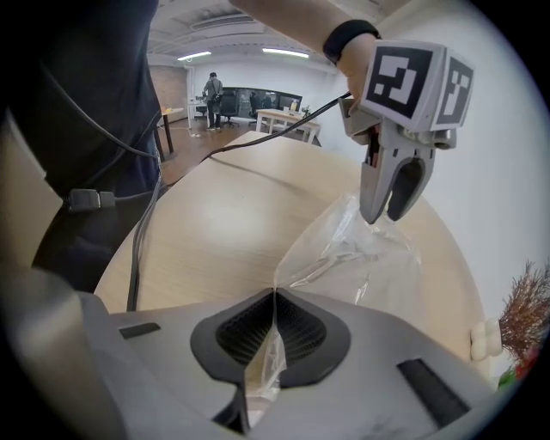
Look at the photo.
what is distance of the spot at (289, 285) to the camera
Report lengths in cm. No need to be exact.
12 cm.
For this image, determine the depth of the spot at (226, 264). Report lengths in cm. No need to be exact.
12 cm.
Distance between the spot at (384, 253) and the spot at (323, 270) please
Report lengths in cm. No need to be exact.
11 cm.
Let me know the depth of the spot at (323, 270). Report lengths in cm. No need to be exact.
14 cm.
